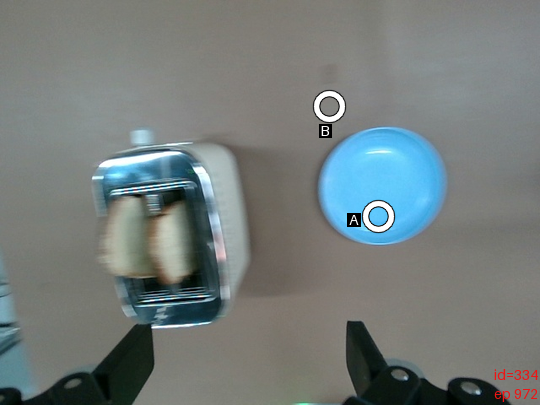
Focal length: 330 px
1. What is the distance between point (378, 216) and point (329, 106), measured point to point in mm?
I'd say 205 mm.
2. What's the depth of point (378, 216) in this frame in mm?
Approximately 568 mm.
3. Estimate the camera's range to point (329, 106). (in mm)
The depth is 544 mm.
